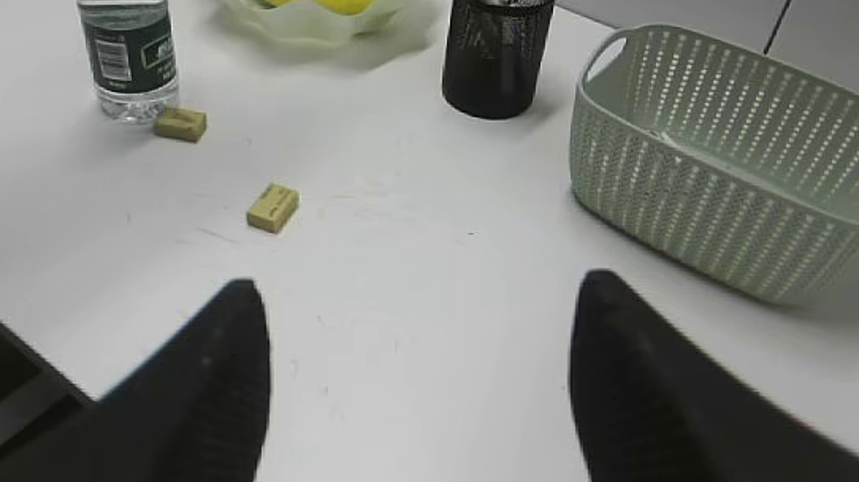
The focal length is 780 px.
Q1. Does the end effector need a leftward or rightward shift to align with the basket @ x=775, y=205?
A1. right

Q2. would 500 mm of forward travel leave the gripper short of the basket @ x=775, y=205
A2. no

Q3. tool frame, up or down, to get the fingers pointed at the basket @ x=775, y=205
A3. down

